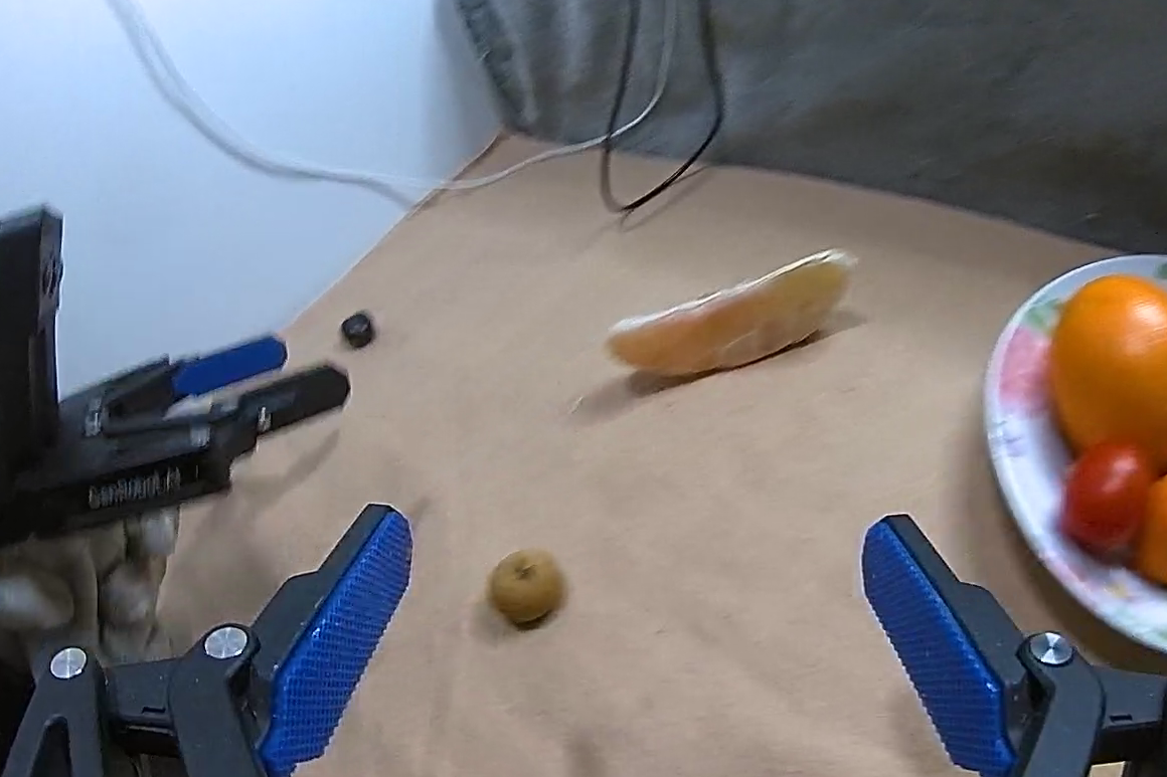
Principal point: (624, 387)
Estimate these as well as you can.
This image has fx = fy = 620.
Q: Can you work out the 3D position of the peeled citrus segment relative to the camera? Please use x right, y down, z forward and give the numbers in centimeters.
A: (4.4, -0.9, 26.6)
